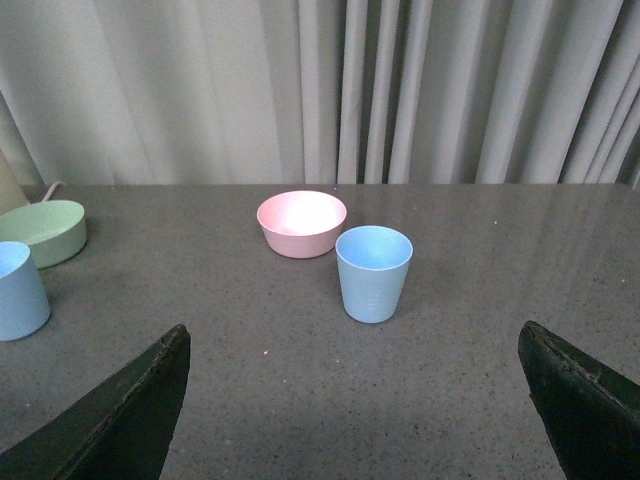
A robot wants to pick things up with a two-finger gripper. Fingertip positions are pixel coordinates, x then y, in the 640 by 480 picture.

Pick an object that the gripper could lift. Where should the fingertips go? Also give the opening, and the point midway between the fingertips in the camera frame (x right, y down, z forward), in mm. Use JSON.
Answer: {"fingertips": [[328, 265], [416, 272]], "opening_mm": 90, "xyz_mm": [54, 25, 414]}

